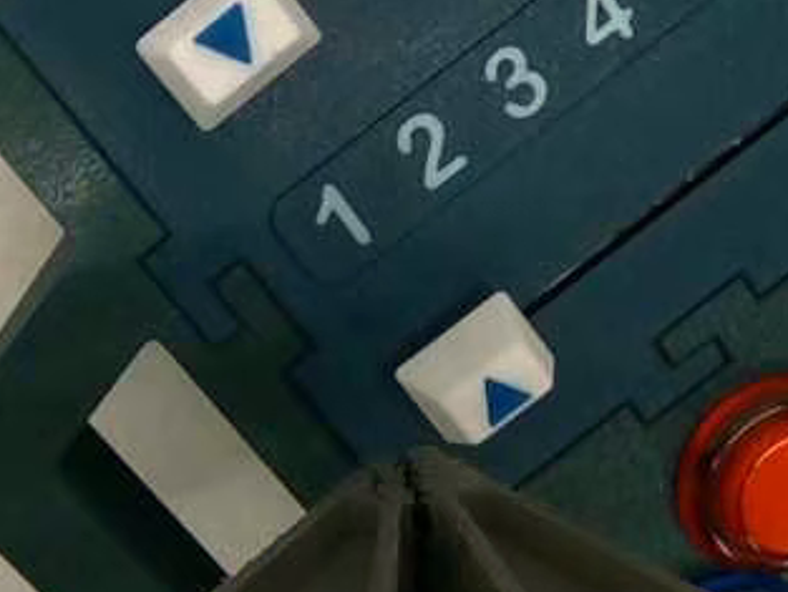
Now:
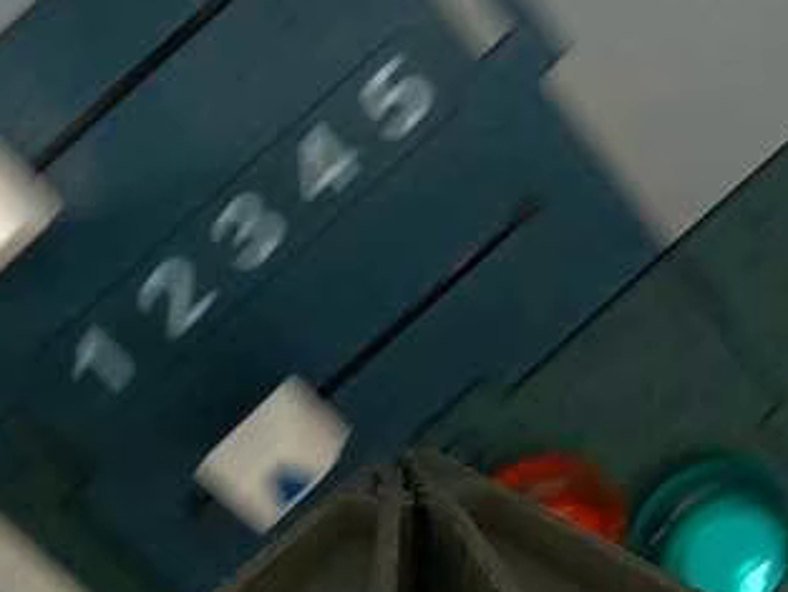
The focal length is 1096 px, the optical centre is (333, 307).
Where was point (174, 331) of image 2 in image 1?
[422, 189]
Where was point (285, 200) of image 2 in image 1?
[557, 51]
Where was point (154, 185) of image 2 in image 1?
[420, 20]
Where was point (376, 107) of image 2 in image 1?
out of view
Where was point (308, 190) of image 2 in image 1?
[582, 42]
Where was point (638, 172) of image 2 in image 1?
out of view
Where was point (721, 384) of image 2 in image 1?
out of view
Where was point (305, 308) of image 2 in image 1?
[563, 177]
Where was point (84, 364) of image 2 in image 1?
[321, 217]
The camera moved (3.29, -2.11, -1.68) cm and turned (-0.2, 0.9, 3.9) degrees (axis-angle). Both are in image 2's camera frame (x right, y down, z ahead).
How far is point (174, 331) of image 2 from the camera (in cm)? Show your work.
Match in image 1: (422, 189)
Lens distortion: small
Without the rotation = (422, 189) rotated by (0.2, -0.9, -3.9) degrees = (396, 180)
Shift in x = 396 - 174 = 222 px
Pixels from centre = 396 - 333 = 63 px
Depth = (focal length * move right - pixels from centre * move ahead) / shift = (1096 * 3.29 - 63 * (-1.68)) / 222 = (3605.84 - (-105.84)) / 222 = 3711.68 / 222 = 16.7 cm
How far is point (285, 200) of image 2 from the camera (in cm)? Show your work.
Match in image 1: (557, 51)
Lens distortion: small
Without the rotation = (557, 51) rotated by (0.2, -0.9, -3.9) degrees = (521, 34)
Shift in x = 521 - 285 = 236 px
Pixels from centre = 521 - 333 = 188 px
Depth = (focal length * move right - pixels from centre * move ahead) / shift = (1096 * 3.29 - 188 * (-1.68)) / 236 = (3605.84 - (-315.84)) / 236 = 3921.68 / 236 = 16.6 cm
